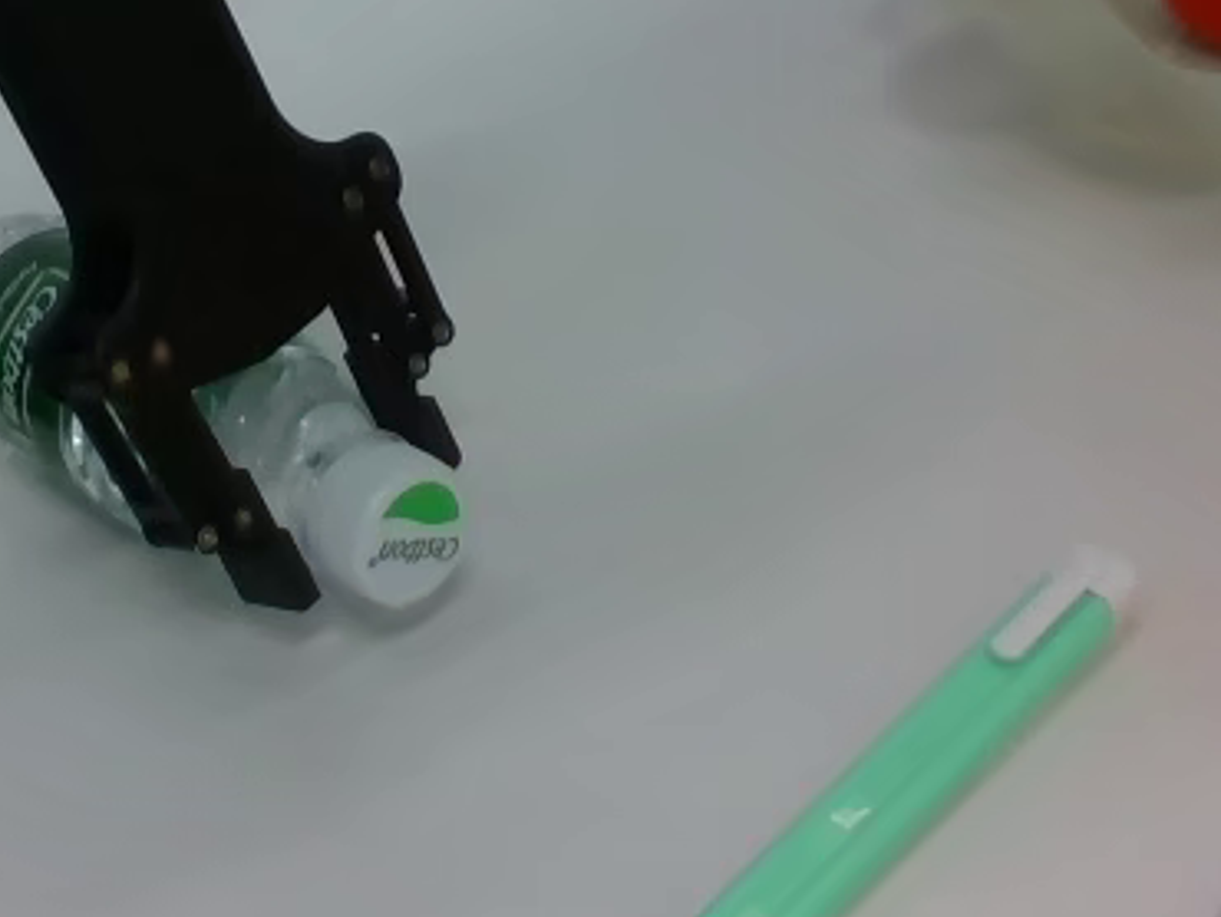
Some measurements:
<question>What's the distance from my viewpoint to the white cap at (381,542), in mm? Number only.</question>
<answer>417</answer>
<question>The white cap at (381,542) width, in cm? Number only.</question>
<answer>3.5</answer>
